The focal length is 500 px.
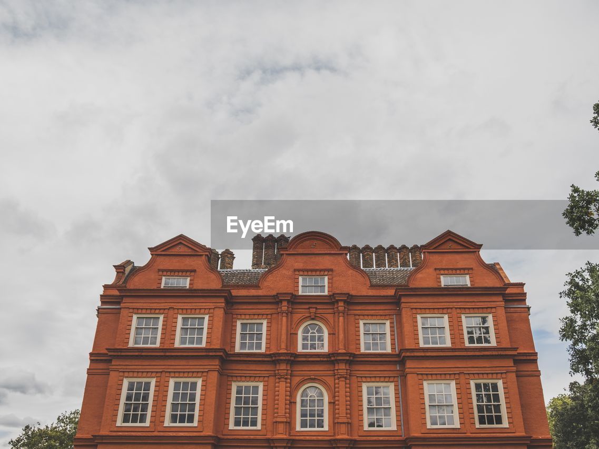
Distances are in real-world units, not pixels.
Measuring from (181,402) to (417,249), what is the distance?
19.1 metres

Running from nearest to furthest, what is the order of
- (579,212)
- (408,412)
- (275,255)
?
(579,212) → (408,412) → (275,255)

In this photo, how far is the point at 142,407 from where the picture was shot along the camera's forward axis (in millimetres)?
27362

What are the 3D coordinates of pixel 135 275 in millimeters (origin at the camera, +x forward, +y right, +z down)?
(31504, -10355, 3235)

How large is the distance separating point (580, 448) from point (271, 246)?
93.0 ft

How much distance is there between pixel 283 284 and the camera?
1233 inches

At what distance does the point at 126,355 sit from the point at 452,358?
18435 millimetres

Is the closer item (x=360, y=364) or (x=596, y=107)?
(x=596, y=107)

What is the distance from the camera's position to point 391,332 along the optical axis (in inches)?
1167

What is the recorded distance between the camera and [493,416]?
1031 inches

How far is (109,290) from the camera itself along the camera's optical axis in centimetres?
3161

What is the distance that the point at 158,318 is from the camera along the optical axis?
1174 inches

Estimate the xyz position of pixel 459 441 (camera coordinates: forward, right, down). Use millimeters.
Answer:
(25389, 8251, 11253)

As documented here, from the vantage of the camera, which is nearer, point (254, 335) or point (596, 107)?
point (596, 107)

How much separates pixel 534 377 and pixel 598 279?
705cm

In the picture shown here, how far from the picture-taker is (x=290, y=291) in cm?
3105

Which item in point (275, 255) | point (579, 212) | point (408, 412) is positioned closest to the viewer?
point (579, 212)

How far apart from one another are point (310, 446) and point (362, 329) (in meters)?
7.21

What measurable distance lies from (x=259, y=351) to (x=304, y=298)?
419cm

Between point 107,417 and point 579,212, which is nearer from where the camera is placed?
point 579,212

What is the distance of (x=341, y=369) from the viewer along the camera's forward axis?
28.2 meters

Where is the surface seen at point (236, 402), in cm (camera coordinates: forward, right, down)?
(2813, -357, 1009)

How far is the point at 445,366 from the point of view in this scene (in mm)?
27503
